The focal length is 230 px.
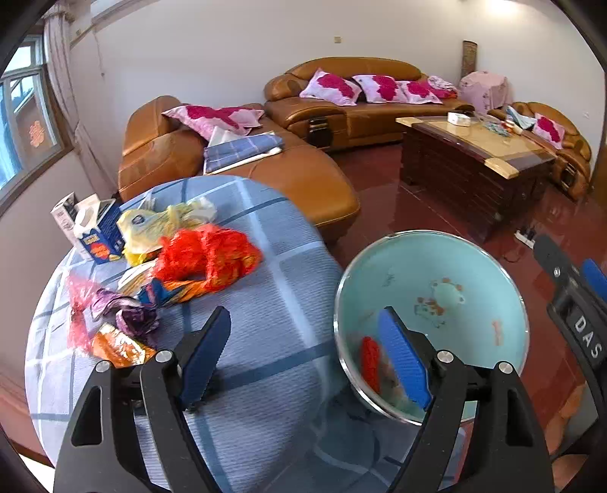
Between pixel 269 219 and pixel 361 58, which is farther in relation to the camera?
pixel 361 58

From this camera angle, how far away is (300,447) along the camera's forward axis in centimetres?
13.5

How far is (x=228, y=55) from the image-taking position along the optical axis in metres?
1.65

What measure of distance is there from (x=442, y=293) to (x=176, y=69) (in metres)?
2.64

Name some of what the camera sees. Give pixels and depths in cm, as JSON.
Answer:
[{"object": "enamel basin", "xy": [473, 265], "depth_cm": 24.0}, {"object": "red wrapper", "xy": [207, 252], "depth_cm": 19.8}, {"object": "checked tablecloth", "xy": [265, 341], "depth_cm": 17.7}]

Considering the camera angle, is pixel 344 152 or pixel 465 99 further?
pixel 465 99

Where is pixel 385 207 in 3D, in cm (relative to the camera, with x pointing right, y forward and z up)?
(47.2, 128.3, 24.3)

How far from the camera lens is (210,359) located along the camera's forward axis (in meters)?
0.09

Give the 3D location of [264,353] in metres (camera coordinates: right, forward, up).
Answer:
(-0.031, 0.170, -0.081)

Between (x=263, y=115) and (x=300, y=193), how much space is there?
149.6 cm

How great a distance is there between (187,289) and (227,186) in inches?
8.55

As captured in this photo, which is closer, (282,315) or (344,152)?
(282,315)

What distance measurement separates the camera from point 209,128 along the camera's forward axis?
112.0 cm

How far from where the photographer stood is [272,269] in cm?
23.0

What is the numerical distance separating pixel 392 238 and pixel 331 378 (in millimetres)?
171

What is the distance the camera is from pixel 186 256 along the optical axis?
0.740 ft

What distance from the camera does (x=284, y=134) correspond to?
1.24 meters

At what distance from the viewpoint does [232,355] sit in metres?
0.17
